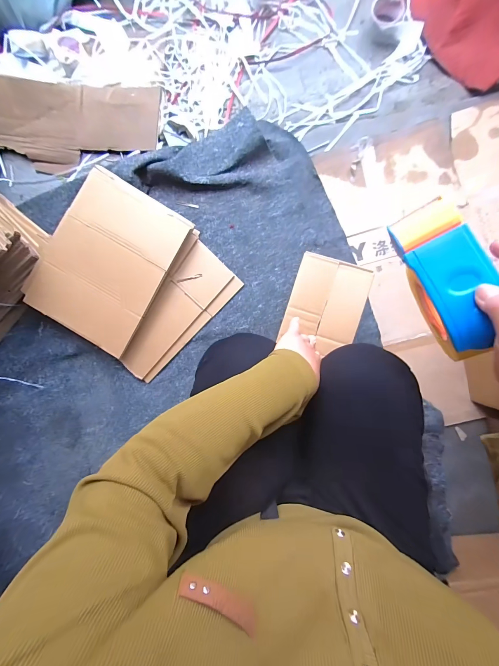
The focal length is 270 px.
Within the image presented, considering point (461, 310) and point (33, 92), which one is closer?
point (461, 310)

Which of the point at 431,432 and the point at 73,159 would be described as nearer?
the point at 431,432

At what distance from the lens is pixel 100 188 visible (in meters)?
0.697

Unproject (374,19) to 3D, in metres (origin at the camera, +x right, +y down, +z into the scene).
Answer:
(0.339, -0.853, 0.745)

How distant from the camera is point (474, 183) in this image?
2.327ft

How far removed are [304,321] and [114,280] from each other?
51.5cm

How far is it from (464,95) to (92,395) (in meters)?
1.322

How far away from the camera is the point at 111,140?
801 mm

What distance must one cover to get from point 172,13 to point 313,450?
48.69 inches

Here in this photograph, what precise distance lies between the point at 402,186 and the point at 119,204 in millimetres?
740

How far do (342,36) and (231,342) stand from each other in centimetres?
97.6

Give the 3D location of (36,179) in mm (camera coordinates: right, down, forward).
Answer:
(-666, -480, 858)

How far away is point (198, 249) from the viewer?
72.5cm

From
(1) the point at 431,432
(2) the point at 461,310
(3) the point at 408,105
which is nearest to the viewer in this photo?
(2) the point at 461,310

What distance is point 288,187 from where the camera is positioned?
2.403 ft

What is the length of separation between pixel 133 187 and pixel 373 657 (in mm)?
882

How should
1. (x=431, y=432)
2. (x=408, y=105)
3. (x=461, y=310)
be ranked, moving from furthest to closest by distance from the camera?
1. (x=408, y=105)
2. (x=431, y=432)
3. (x=461, y=310)

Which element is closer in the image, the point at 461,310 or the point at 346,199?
the point at 461,310

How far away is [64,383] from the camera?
0.806 metres

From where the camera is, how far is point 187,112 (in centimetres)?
79.5

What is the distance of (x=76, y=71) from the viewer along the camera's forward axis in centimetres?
79.4

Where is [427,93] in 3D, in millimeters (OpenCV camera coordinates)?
(493, -664, 759)

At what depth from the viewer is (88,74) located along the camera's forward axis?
797 millimetres
